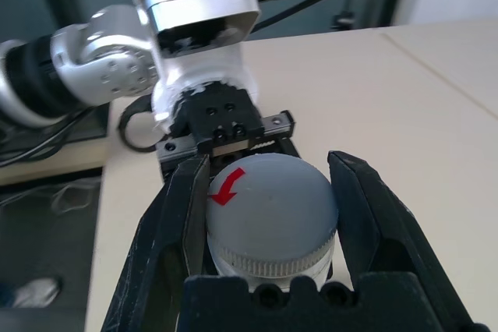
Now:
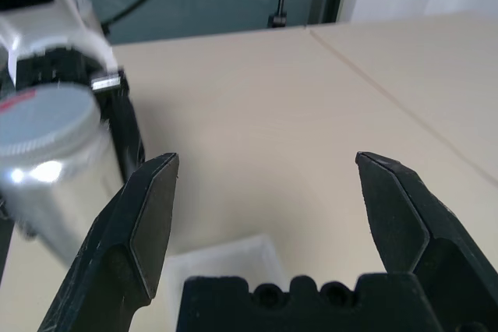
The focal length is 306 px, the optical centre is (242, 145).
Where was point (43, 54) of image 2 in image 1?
[200, 89]
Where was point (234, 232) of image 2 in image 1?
[336, 269]
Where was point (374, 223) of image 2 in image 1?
on the gripper
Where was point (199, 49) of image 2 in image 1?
[265, 55]
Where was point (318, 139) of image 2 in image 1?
[413, 161]
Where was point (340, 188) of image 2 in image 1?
[449, 221]
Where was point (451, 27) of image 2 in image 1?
out of view
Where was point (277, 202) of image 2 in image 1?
hidden
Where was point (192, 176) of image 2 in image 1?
hidden
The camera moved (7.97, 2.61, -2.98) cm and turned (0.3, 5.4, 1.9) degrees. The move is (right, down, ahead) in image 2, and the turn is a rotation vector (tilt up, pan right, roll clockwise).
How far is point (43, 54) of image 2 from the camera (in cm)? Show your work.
Same point in image 1: (200, 89)
Lens distortion: small
Corrected for the turn = (200, 89) rotated by (-0.3, -5.4, -1.9) degrees = (168, 92)
Parallax in x = 168 - 43 = 125 px
Pixels from centre = 168 - 242 = -74 px
Depth = (focal length * move right - pixels from centre * move ahead) / parallax = (306 * 7.97 - (-74) * (-2.98)) / 125 = (2438.82 - 220.52) / 125 = 2218.3 / 125 = 17.7 cm
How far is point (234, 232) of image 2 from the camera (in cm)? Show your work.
Same point in image 1: (336, 269)
Lens distortion: small
Corrected for the turn = (336, 269) rotated by (-0.3, -5.4, -1.9) degrees = (309, 265)
Parallax in x = 309 - 234 = 75 px
Pixels from centre = 309 - 242 = 67 px
Depth = (focal length * move right - pixels from centre * move ahead) / parallax = (306 * 7.97 - 67 * (-2.98)) / 75 = (2438.82 - (-199.66)) / 75 = 2638.48 / 75 = 35.2 cm
